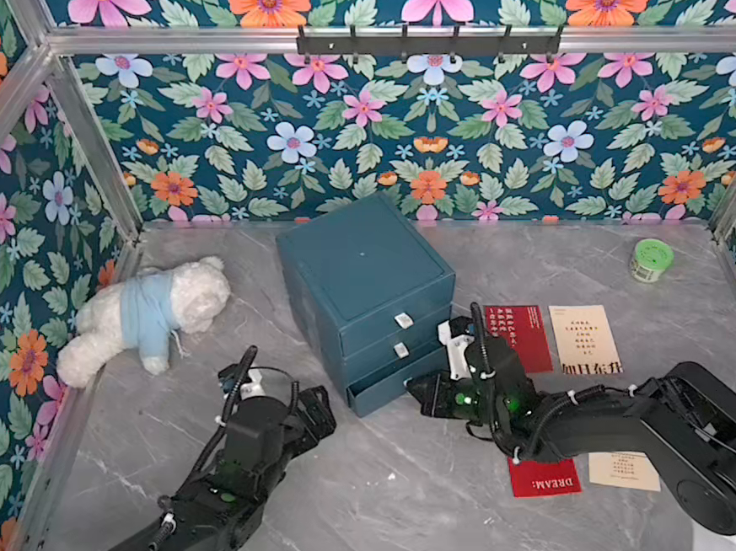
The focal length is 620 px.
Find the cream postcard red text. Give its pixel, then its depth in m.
(584, 337), 1.060 m
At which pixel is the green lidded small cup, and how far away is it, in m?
(652, 256), 1.114 m
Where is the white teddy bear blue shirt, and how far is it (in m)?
(145, 312), 0.993 m
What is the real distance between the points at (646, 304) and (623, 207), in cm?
23.5
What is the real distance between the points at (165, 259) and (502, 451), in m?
0.746
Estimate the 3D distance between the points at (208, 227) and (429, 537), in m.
0.745
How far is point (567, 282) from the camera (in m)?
1.140
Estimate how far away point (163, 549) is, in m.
0.545
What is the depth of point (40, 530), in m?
0.880
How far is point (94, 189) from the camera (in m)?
1.147
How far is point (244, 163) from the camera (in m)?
1.149
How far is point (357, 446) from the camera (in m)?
0.942
